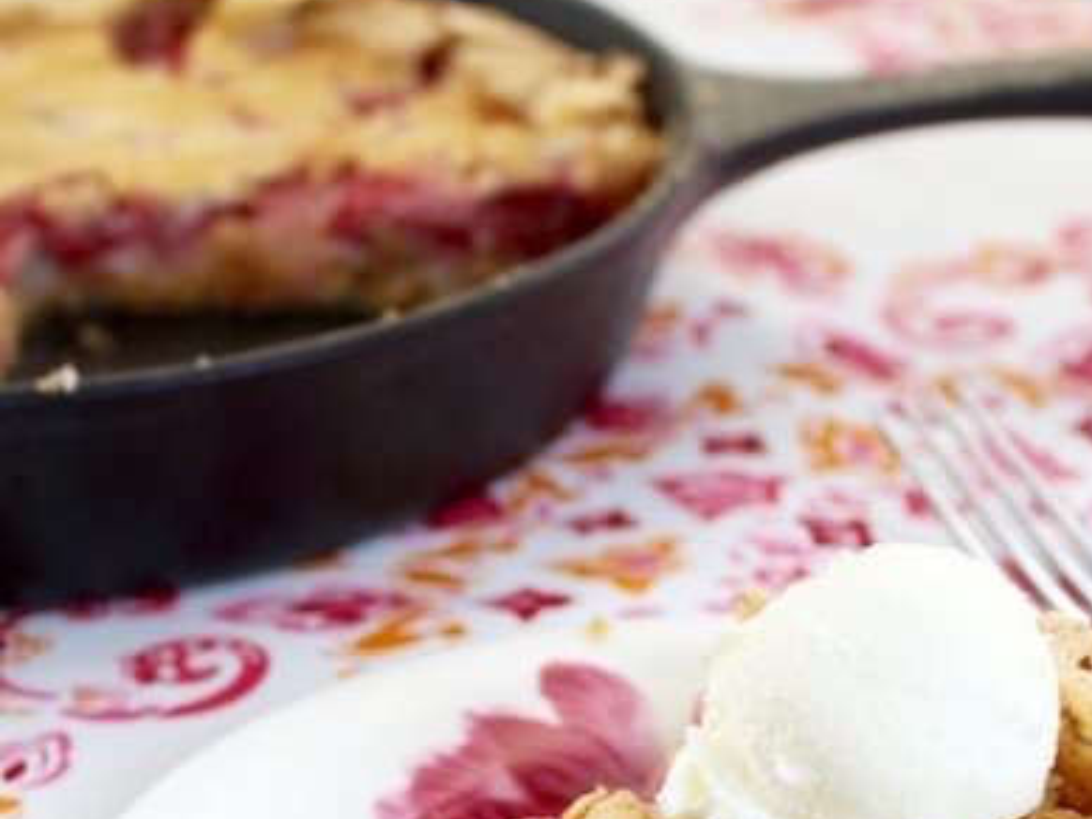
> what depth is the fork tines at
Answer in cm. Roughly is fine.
55cm
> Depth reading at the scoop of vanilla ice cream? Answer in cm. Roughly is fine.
41cm
